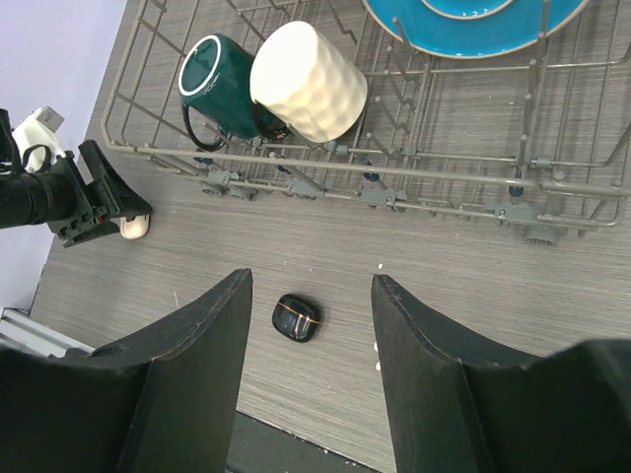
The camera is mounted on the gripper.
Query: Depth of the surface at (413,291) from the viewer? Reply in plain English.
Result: The z-distance from the camera to the surface at (413,291) is 37.7 cm.
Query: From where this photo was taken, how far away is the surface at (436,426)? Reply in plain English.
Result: The z-distance from the camera to the surface at (436,426) is 6.9 cm.
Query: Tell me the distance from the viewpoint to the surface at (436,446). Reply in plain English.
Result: The estimated depth of the surface at (436,446) from the camera is 7.3 cm.
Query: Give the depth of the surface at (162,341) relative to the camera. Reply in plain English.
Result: The surface at (162,341) is at a depth of 8.0 cm.
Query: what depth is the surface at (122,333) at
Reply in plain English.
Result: Judging by eye, the surface at (122,333) is 53.6 cm from the camera.
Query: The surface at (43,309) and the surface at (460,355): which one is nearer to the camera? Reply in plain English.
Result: Of the surface at (460,355) and the surface at (43,309), the one nearer the lens is the surface at (460,355).
